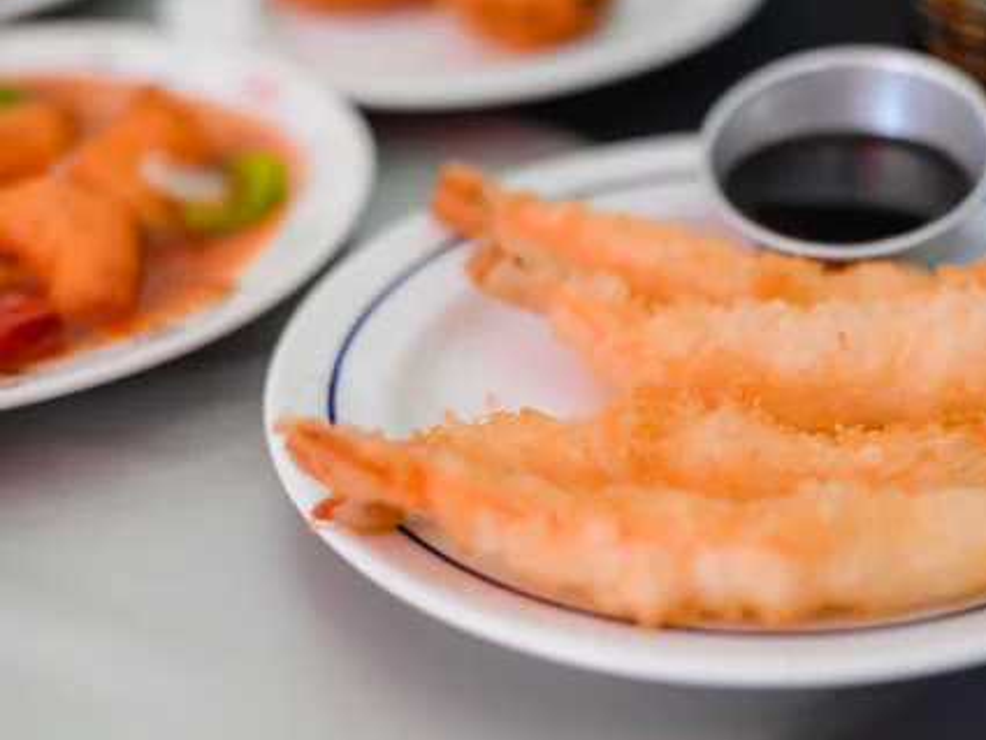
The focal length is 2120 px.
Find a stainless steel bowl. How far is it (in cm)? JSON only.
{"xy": [857, 112], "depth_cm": 53.1}
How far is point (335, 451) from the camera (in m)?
0.405
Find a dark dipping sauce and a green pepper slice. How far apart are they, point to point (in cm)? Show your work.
Dark dipping sauce: pixel (845, 186), depth ≈ 51.6 cm
Green pepper slice: pixel (242, 196), depth ≈ 55.0 cm
Difference in the image plane ≈ 15.4 cm
Depth difference = 55.0 - 51.6 = 3.4 cm
Distance = √(difference in the image plane² + depth difference²) = √(15.4² + 3.4²) = 15.8 cm
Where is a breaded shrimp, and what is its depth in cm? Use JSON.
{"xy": [706, 534], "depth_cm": 39.9}
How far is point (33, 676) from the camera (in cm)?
42.3
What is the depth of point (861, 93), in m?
0.530
